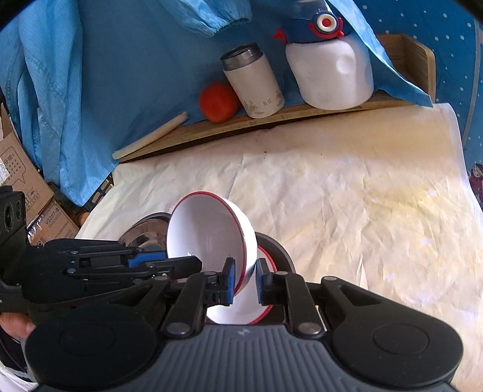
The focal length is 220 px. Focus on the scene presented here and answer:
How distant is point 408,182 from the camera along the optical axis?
22.4cm

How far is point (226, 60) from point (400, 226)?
0.301m

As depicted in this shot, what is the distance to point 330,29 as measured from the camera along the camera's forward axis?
0.548 feet

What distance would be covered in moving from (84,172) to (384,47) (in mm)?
701

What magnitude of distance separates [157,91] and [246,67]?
0.239 m

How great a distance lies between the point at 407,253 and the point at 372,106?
19.9 cm

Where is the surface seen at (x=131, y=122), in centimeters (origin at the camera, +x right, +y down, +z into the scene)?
(-27.1, -20.9, 46.0)

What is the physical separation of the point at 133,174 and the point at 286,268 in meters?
0.506

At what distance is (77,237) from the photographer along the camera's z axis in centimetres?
43.1

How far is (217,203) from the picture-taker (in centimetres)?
16.0

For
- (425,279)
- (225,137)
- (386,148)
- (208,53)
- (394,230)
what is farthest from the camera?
(225,137)

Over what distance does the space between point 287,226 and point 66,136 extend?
0.482 metres

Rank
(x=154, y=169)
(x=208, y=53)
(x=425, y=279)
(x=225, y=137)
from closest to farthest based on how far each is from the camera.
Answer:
(x=425, y=279), (x=208, y=53), (x=225, y=137), (x=154, y=169)

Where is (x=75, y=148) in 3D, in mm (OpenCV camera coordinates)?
(-380, -136, 382)

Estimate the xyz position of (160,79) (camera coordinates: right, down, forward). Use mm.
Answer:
(-168, -259, 369)

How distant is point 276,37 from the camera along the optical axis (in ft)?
0.717

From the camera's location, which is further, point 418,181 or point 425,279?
point 418,181

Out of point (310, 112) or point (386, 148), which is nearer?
point (386, 148)

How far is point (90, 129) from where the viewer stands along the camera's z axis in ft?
1.403

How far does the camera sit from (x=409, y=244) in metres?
0.184

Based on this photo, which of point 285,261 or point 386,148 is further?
point 386,148

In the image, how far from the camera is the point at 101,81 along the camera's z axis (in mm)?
364

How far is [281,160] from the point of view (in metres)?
0.345
